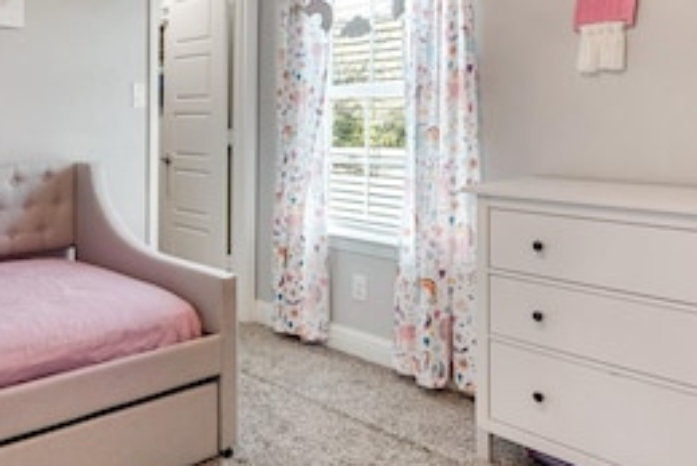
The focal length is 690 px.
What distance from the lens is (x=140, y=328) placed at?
2.22m

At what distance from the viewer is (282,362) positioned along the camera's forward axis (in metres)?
3.48

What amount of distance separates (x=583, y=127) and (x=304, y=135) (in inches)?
49.9

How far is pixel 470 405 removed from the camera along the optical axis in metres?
3.19

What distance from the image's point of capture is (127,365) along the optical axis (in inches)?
84.3

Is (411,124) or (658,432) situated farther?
(411,124)

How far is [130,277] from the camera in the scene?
8.78ft

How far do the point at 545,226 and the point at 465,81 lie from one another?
833 millimetres

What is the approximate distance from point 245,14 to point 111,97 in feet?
3.23

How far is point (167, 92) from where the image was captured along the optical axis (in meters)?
4.24

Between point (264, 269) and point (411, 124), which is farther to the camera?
point (264, 269)

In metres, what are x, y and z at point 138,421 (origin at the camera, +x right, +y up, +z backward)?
(-0.67, -0.59, -2.19)

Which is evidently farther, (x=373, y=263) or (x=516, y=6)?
(x=373, y=263)

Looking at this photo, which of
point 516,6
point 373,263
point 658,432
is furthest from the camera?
point 373,263

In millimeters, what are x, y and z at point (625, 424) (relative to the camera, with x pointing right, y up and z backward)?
(734, -518, -2401)

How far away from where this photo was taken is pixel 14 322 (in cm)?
198

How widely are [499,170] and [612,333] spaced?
0.92 meters

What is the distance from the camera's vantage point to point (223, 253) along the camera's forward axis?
4.06 meters

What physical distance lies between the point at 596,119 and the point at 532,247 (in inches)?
26.3

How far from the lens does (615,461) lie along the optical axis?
244 centimetres

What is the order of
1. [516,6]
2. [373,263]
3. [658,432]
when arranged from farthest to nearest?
[373,263] > [516,6] > [658,432]

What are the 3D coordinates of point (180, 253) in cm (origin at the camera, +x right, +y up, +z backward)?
(-107, -13, -434)

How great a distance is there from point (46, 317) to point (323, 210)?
1.81m
